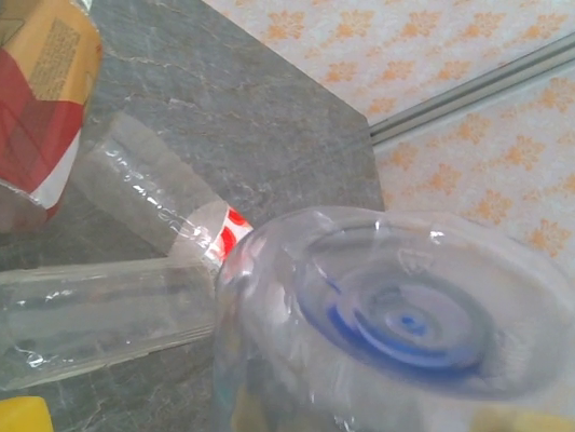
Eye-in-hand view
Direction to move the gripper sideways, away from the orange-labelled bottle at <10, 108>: right.
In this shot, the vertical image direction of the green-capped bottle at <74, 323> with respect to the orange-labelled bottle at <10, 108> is down.
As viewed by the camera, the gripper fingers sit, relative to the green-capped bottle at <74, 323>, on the right.
